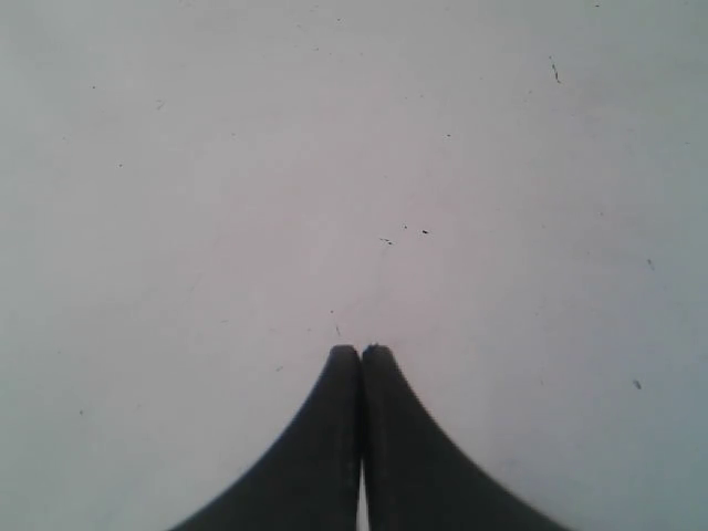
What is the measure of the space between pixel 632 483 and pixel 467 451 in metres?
0.065

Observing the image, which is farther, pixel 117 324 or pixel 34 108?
pixel 34 108

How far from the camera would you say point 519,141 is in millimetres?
384

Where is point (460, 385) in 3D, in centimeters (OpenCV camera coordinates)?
(5.1, 6.8, 25.8)

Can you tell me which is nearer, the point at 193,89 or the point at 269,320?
the point at 269,320

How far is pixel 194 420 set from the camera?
0.264 metres

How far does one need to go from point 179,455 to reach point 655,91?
401 mm

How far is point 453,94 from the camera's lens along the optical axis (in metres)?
0.435

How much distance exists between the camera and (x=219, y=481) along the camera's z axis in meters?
0.243

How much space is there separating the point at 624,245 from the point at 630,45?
0.236 meters

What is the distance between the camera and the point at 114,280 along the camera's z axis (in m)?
0.332

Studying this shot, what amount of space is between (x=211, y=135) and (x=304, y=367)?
0.231 metres

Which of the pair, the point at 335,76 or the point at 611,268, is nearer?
the point at 611,268

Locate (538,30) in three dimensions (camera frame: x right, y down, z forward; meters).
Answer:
(0.167, -0.189, 0.493)

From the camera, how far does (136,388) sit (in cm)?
28.0

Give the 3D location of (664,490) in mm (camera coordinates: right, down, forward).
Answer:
(123, 99, 217)

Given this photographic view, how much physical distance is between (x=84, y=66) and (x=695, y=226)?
1.751 feet

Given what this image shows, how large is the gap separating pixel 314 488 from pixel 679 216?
32.1 cm

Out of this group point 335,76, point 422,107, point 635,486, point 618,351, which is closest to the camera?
point 635,486

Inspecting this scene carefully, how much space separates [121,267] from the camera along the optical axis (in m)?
0.340

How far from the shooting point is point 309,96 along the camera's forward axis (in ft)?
1.495

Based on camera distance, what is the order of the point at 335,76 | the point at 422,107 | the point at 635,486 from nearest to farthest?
the point at 635,486 < the point at 422,107 < the point at 335,76

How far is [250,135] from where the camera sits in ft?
1.393
